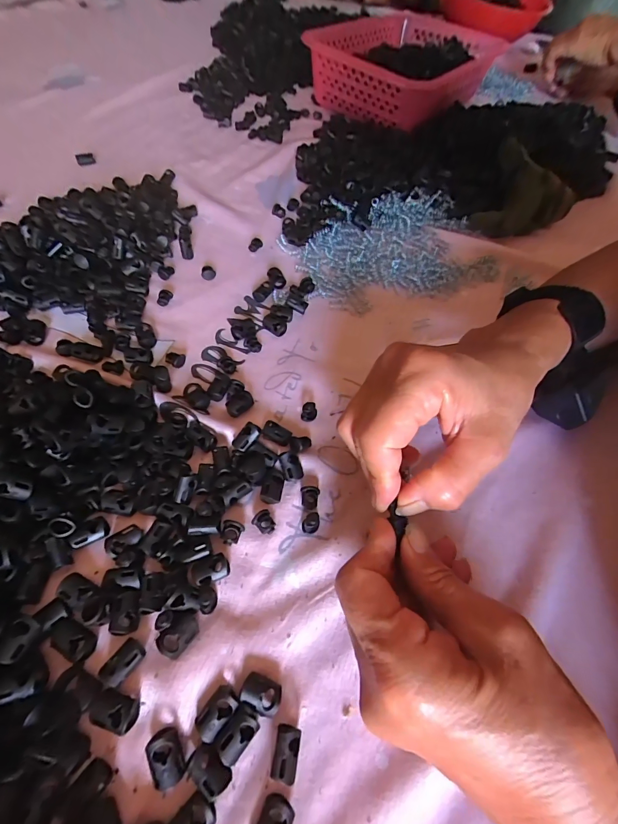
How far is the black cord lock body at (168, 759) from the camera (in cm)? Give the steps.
Endpoints: (160, 729), (174, 787)
Real size: about 2.7 cm
Size in pixels = sqrt((174 - 160)^2 + (787 - 729)^2) = 60 px
Focal length: about 370 px
Distance = focal length * real size / size in pixels = 370 * 2.7 / 60 = 16.7 cm
